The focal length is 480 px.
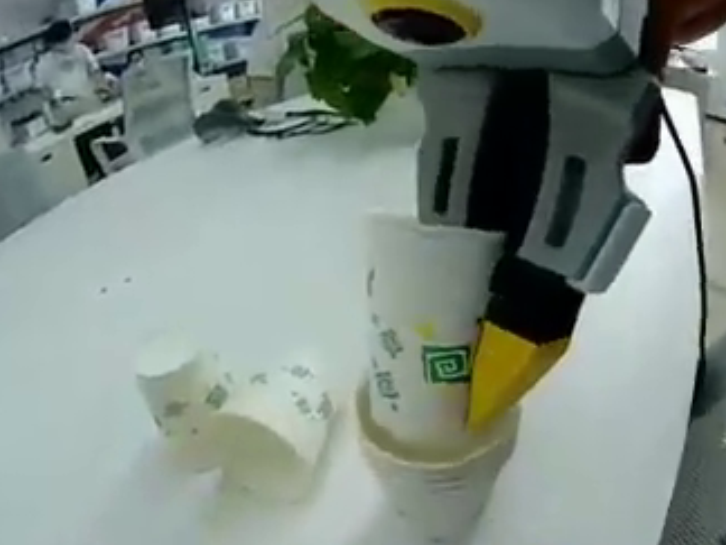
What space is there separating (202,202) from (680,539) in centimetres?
75.7

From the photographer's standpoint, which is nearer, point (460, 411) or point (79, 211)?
point (460, 411)

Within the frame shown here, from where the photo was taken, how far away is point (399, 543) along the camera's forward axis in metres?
0.235

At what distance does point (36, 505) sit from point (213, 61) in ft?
18.145

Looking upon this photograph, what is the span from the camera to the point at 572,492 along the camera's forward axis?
0.807 ft

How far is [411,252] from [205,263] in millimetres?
443

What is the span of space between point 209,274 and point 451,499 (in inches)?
16.25

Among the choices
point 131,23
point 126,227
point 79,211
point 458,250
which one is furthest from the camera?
point 131,23

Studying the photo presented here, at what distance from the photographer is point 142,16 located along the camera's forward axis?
4.385 m

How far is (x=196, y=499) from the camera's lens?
0.274 m

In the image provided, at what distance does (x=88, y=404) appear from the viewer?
364 millimetres

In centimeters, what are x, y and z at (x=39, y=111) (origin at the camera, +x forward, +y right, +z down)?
(372.1, -315.2, -175.3)

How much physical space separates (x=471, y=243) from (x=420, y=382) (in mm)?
56

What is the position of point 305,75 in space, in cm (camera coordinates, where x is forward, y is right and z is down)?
(87.4, -11.0, -39.1)

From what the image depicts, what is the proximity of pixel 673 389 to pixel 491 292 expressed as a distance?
255mm

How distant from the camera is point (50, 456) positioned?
31.4cm

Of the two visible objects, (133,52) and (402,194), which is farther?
(133,52)

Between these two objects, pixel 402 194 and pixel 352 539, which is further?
pixel 402 194

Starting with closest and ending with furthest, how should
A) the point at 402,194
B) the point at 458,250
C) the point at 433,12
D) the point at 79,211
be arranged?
1. the point at 433,12
2. the point at 458,250
3. the point at 402,194
4. the point at 79,211

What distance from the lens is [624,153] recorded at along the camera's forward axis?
11.9cm

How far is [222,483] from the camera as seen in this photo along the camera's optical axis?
284 mm

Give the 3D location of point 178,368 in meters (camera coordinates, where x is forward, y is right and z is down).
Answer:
(0.264, -0.111, 0.054)

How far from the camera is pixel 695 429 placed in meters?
0.296
